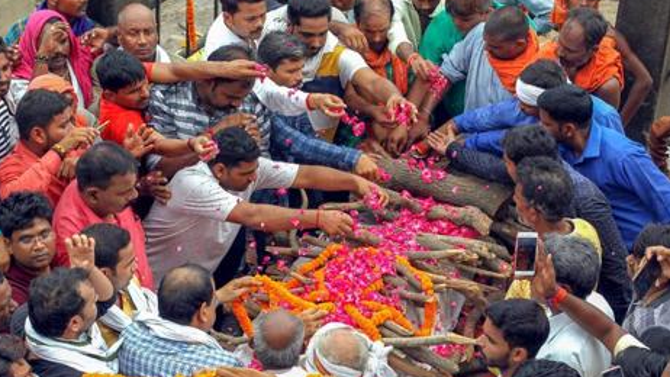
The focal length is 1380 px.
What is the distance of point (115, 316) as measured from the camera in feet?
20.6

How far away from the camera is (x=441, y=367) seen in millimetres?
6420

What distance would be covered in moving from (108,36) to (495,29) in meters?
2.28

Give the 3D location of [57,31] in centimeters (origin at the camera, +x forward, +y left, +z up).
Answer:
(784, 157, 89)

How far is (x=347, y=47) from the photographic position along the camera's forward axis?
318 inches

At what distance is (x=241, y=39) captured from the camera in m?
8.04

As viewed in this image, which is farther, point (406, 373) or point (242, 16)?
point (242, 16)

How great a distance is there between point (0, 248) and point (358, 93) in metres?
2.47

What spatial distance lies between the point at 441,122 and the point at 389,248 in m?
1.71

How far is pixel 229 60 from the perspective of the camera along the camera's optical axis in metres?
7.36

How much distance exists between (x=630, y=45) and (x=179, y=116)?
3048mm

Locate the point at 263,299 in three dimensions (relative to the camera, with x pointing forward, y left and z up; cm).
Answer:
(680, 35, -55)

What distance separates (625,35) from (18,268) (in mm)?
4225

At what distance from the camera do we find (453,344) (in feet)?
21.4

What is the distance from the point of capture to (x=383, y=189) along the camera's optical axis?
24.4 ft

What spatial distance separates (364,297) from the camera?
664 centimetres

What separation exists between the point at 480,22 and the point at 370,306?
7.81 ft

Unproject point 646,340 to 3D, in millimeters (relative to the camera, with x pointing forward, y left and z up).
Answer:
(6187, -1404, -684)

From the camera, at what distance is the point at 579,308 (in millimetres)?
6091

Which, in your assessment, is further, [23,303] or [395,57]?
[395,57]
